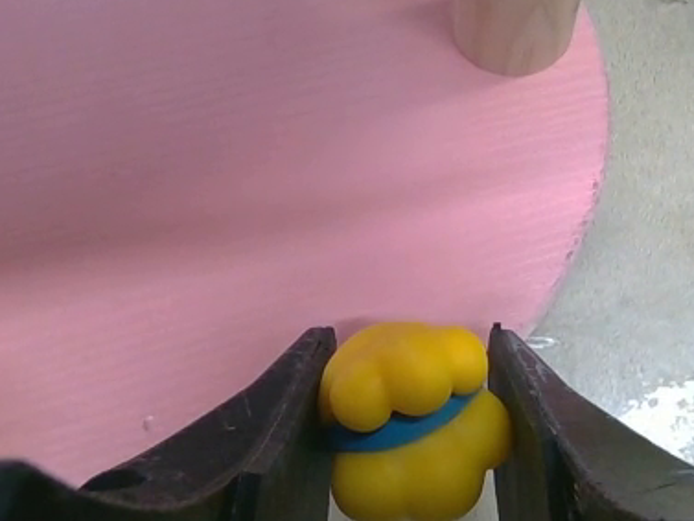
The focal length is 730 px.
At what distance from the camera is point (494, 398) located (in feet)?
0.378

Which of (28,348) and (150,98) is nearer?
(28,348)

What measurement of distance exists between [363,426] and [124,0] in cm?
14.6

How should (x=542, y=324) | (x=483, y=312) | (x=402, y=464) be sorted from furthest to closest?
(x=542, y=324) > (x=483, y=312) > (x=402, y=464)

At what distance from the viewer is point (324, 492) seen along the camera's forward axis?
0.123 m

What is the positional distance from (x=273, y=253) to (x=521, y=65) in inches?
2.93

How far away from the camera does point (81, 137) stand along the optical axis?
18.5 centimetres

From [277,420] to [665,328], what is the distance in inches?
4.72

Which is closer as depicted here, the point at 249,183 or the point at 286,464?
the point at 286,464

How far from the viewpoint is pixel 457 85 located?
0.176 metres

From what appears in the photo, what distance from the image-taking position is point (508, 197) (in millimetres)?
164

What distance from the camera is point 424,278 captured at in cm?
15.9

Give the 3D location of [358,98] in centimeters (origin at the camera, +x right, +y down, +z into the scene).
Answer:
(0.3, -4.0, 17.8)

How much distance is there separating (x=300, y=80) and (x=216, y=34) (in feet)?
0.090

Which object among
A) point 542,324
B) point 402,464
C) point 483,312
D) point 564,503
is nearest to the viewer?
point 564,503

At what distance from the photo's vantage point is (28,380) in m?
0.164

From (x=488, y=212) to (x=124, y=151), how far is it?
8.9 cm

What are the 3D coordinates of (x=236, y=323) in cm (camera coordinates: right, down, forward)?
(-2.4, 1.4, 16.2)

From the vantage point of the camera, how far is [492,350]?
137mm

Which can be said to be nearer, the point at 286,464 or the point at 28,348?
the point at 286,464

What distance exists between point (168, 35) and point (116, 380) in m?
0.090

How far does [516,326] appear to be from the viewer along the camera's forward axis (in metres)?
0.153

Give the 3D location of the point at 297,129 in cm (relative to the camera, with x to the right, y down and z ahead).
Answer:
(-1.2, -3.2, 17.8)
